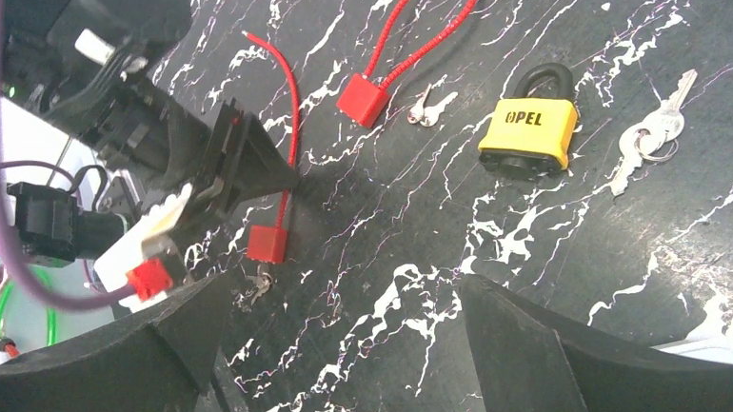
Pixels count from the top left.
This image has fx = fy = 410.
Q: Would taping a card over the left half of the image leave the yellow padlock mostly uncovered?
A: yes
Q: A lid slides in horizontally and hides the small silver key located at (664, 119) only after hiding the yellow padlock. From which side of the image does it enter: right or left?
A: left
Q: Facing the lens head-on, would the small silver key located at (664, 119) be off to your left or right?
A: left
